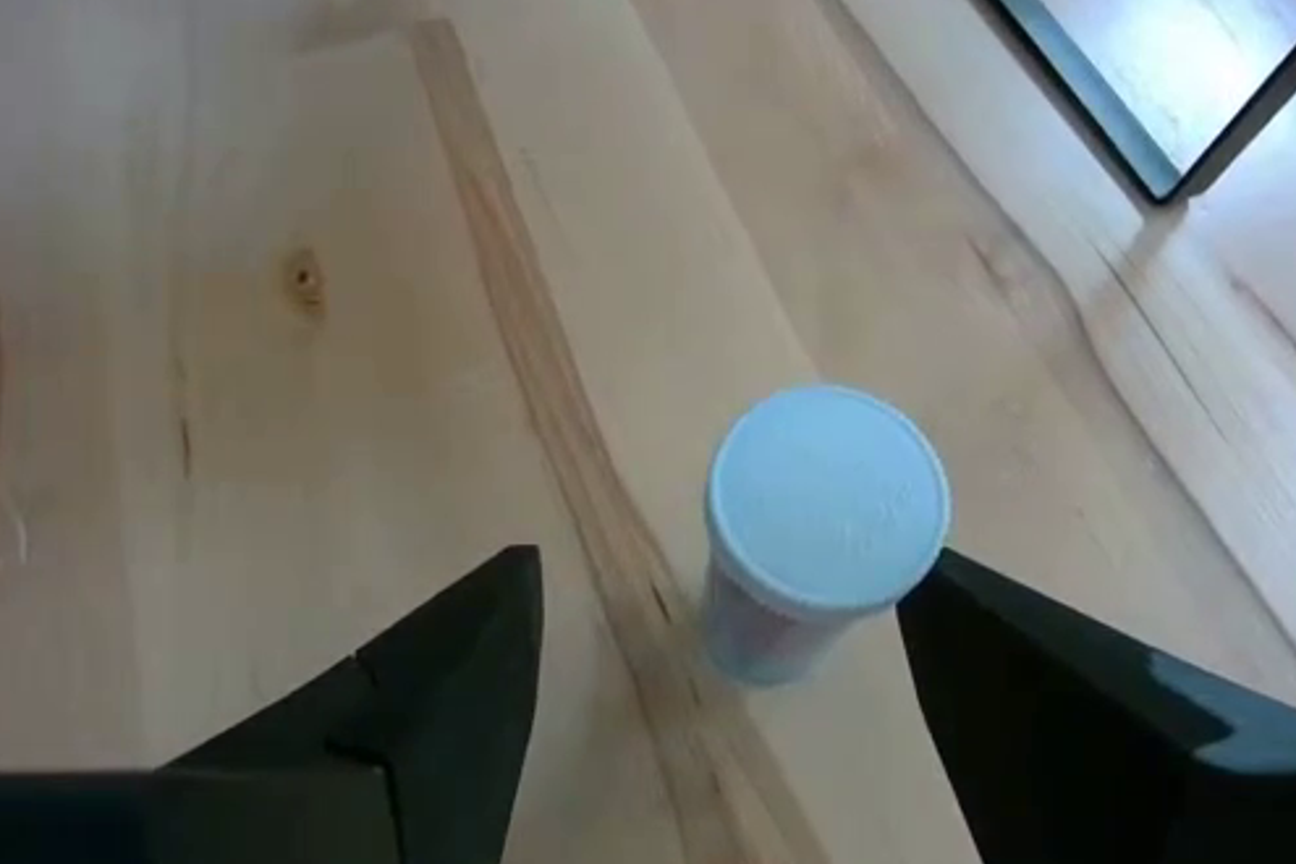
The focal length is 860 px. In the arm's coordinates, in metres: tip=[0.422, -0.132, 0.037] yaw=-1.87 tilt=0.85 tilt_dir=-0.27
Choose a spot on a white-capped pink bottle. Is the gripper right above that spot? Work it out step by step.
White-capped pink bottle: at (823, 524)
Spot straight below the gripper: (740, 587)
Error right in the picture ≈ 0.008 m
Error up in the picture ≈ -0.001 m
Picture right, in the arm's axes = (cos(yaw), sin(yaw)) = (cos(-1.87), sin(-1.87)) = (-0.295, -0.956)
Picture up, in the arm's axes = (-sin(yaw), cos(yaw)) = (0.956, -0.295)
Move = error right × picture right + error up × picture up = 0.008 × (-0.295, -0.956) + (-0.001) × (0.956, -0.295) = (-0.003, -0.007) m
Goal = tip + move = (0.422, -0.132) + (-0.003, -0.007) = (0.419, -0.139) m
Length of the move = √((-0.003)² + (-0.007)²) = 0.008 m
Lined up (within 0.02 m)? 0.008 < 0.02, so yes
